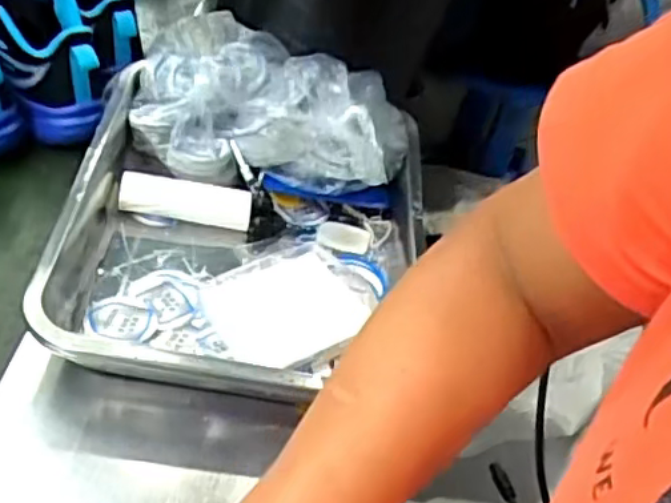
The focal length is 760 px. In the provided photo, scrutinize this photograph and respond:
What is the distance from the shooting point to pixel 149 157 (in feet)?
2.167

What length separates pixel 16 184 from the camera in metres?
0.673

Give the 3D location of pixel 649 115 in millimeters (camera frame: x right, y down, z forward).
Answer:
(95, -40, 248)

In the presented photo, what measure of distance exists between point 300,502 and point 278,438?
0.911 ft

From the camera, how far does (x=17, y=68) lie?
697 millimetres

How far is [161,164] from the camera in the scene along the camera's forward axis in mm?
638

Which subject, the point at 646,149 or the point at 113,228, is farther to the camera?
the point at 113,228

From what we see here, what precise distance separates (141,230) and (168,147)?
73 mm

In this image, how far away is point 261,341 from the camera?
0.532m

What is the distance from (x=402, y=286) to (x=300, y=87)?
14.22 inches

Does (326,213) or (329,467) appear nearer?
(329,467)

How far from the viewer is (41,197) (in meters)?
0.680

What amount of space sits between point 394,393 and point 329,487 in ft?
0.153

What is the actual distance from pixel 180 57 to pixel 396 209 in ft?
0.743

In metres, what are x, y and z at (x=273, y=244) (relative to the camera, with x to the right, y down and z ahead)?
(-0.052, -0.005, 0.624)

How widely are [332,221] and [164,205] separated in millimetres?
142

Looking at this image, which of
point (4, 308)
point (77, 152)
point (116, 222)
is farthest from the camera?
point (77, 152)

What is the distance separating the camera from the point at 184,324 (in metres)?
0.532

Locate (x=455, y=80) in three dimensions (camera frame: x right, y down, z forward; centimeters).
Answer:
(21.2, -30.3, 145.0)

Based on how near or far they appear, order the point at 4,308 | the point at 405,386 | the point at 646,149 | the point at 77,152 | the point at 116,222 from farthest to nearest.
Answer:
the point at 77,152, the point at 116,222, the point at 4,308, the point at 405,386, the point at 646,149

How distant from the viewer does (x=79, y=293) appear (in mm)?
536

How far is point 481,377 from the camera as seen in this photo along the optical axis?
294 mm

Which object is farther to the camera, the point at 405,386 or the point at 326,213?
the point at 326,213
